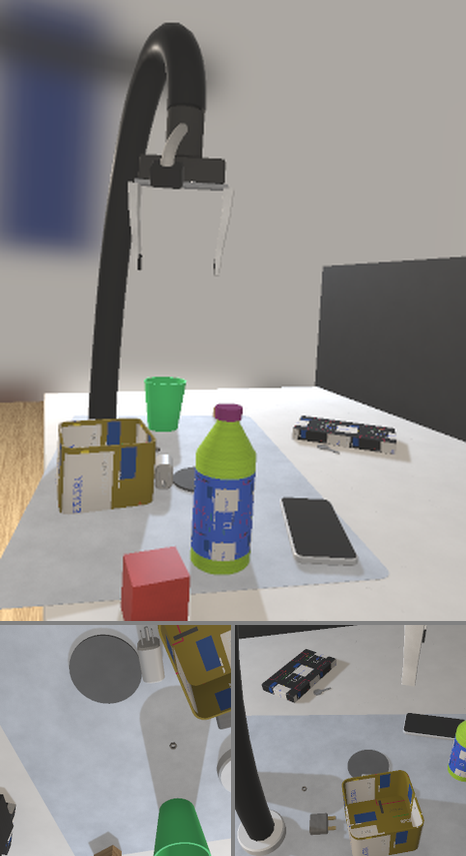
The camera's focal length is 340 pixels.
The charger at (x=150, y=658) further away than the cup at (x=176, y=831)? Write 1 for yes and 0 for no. 0
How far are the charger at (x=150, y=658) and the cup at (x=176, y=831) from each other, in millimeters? Around 260 millimeters.
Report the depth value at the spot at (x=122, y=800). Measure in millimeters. About 575 millimeters.
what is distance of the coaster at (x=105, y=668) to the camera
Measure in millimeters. About 436 millimeters.
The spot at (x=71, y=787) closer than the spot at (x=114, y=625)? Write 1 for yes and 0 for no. 0
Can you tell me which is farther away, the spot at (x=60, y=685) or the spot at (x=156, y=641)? The spot at (x=60, y=685) is more distant.
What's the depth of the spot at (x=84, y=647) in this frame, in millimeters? Roughly 422 millimeters from the viewpoint.
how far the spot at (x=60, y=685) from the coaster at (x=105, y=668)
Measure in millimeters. approx 67 millimeters
